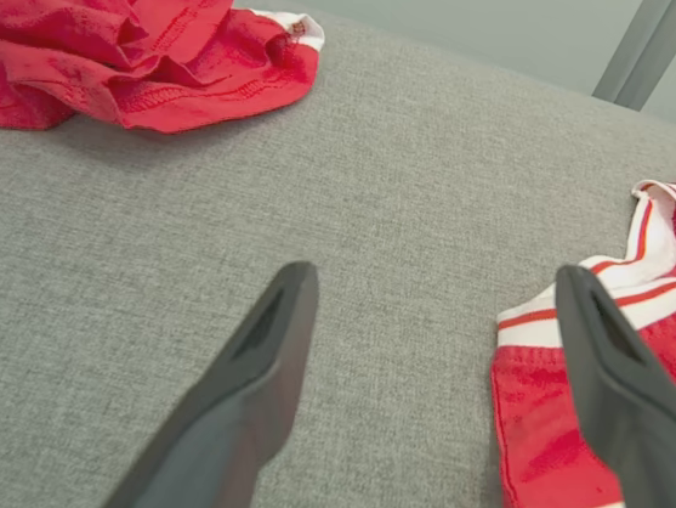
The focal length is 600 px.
closer one? point 645,139 / point 52,146
Answer: Point 52,146.
If I'm looking through this camera, how far away is point 651,462?
Answer: ~6.7 cm.
Let me know whether point 306,230 is farther from the camera than 10 cm.
Answer: Yes.
What's the range from the camera to point 674,231?
Answer: ~26.6 cm.
Which sits in front relative to the camera, point 341,379 or point 276,150?
Answer: Point 341,379.
